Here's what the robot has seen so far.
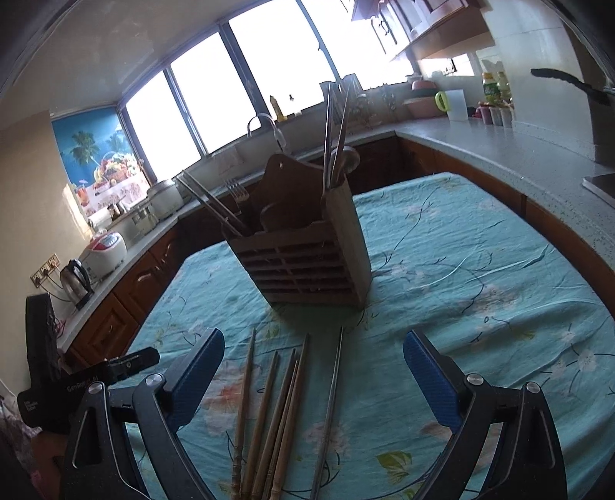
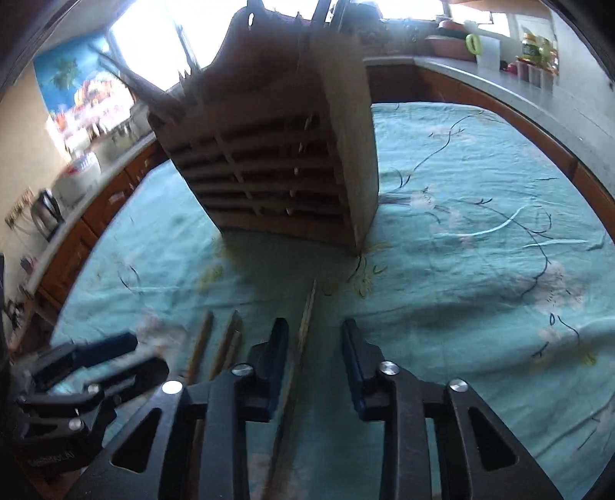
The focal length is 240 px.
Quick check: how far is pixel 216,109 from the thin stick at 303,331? 13.5 centimeters
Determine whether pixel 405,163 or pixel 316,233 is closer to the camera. pixel 316,233
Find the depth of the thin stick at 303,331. 13.1 centimeters
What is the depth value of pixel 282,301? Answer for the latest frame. 14.7 centimeters
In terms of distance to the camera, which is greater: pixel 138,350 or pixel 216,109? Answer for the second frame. pixel 138,350
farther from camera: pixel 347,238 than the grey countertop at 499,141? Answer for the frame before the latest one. no
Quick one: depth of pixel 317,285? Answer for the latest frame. 14.8 centimeters
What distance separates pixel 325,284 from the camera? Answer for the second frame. 14.7 centimeters
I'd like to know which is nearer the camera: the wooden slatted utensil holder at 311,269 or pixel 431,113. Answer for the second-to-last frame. the wooden slatted utensil holder at 311,269
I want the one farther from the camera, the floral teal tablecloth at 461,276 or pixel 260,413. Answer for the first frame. the floral teal tablecloth at 461,276
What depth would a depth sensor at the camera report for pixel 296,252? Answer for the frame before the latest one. 24.4 centimeters
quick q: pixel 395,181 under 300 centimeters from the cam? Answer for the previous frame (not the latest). yes
